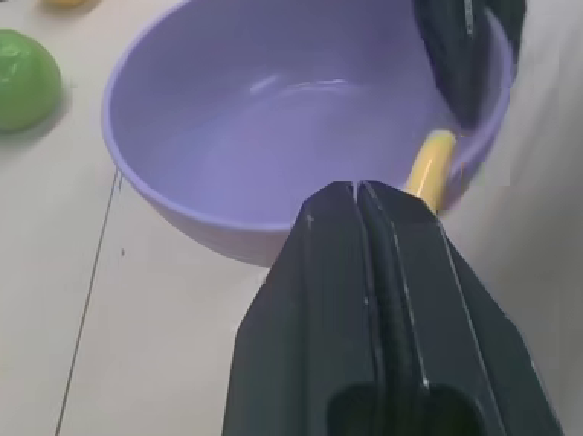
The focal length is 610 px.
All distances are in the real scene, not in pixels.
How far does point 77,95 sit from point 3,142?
0.196 feet

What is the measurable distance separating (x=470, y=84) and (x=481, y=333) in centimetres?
15.0

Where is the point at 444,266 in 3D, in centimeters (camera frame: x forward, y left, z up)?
(7.0, -1.8, -0.5)

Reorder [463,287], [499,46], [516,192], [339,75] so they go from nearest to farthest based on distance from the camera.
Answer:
[463,287], [499,46], [339,75], [516,192]

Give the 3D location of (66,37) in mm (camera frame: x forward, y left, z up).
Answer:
(485, 183, 148)

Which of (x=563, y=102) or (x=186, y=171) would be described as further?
(x=563, y=102)

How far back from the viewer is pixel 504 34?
0.187 meters

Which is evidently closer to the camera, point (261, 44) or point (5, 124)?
point (261, 44)

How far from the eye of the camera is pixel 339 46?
232mm

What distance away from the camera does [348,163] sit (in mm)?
211

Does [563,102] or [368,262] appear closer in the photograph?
[368,262]

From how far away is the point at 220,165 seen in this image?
221 millimetres

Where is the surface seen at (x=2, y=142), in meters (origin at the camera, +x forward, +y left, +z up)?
(0.423, 0.202, 0.053)

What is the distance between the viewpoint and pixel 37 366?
12.53 inches

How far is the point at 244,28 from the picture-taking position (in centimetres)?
23.0

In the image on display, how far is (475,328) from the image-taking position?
64 millimetres

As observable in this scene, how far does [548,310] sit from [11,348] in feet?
0.905

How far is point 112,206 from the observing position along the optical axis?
372mm

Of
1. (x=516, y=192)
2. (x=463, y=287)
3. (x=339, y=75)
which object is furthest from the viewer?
(x=516, y=192)

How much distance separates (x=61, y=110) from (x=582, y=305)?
0.358 m

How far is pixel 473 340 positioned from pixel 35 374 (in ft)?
0.986

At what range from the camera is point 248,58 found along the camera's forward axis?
23.5 cm

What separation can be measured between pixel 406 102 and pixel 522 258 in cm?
14.0
